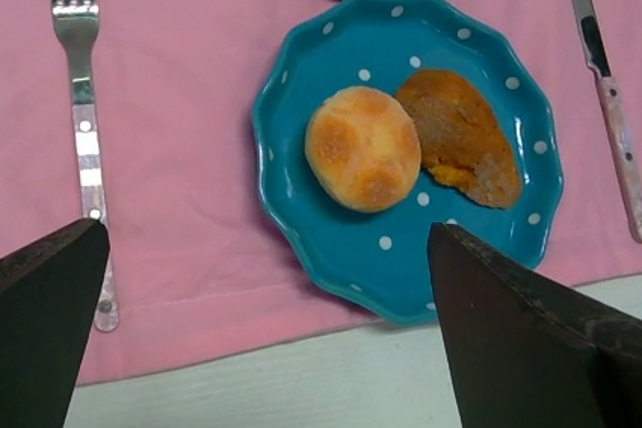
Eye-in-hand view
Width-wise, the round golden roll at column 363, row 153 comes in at 6.1cm.
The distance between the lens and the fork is 32.1cm.
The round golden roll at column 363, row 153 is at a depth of 30.7cm.
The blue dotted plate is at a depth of 36.5cm.
